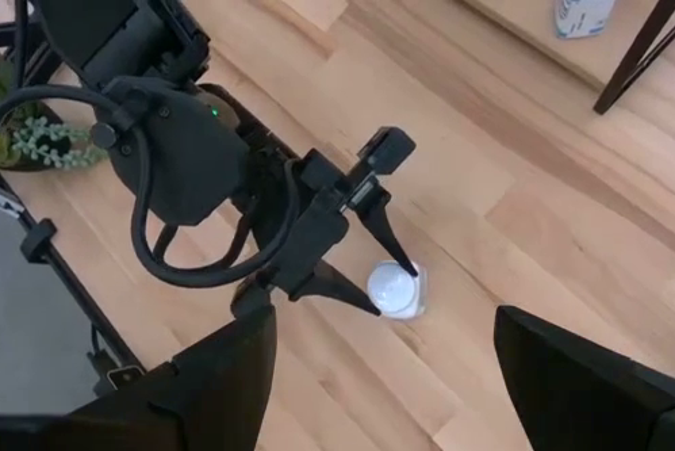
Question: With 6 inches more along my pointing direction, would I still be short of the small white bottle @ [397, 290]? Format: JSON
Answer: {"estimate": true}

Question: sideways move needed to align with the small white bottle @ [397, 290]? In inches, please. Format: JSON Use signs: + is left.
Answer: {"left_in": -1}

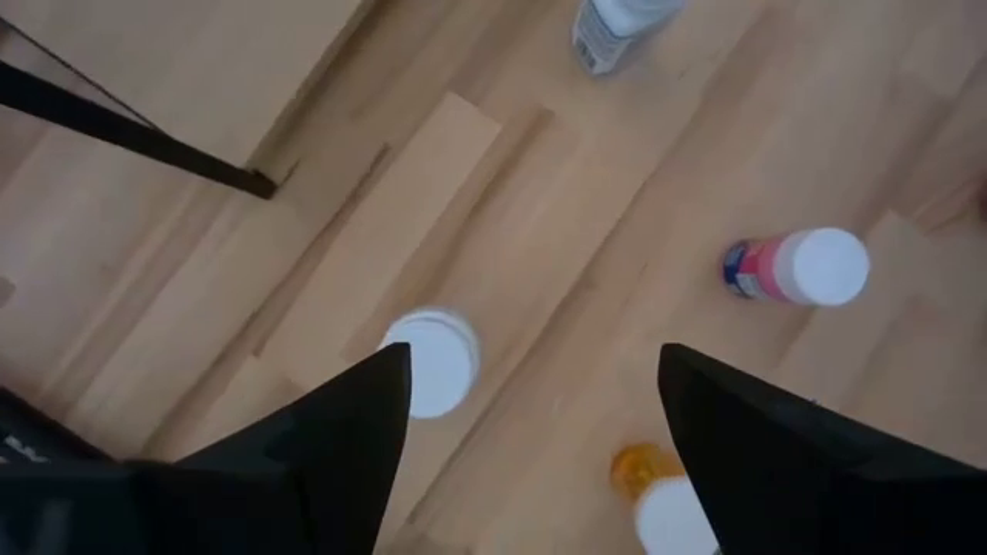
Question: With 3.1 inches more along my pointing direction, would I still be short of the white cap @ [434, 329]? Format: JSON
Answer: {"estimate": true}

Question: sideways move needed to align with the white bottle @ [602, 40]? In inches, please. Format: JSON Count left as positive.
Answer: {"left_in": -2}

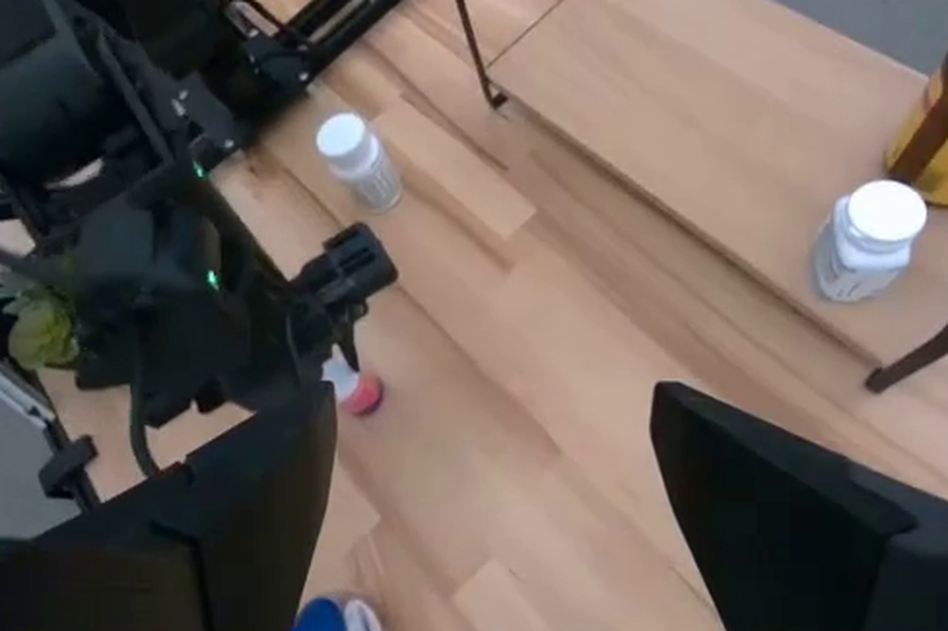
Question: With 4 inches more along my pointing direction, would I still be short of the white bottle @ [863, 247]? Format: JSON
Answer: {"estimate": true}

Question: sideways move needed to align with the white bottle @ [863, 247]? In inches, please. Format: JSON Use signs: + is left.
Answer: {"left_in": -9}

